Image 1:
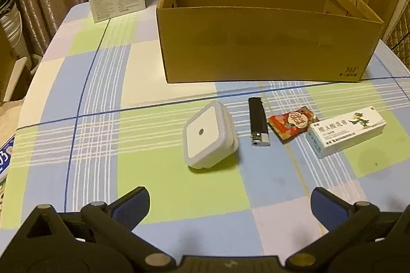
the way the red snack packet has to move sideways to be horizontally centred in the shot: left.
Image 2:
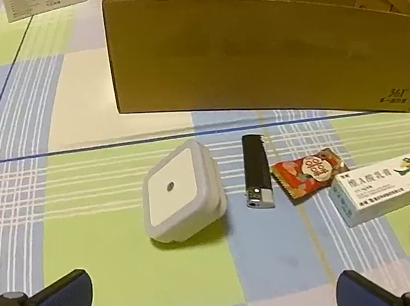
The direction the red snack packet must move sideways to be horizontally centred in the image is left.
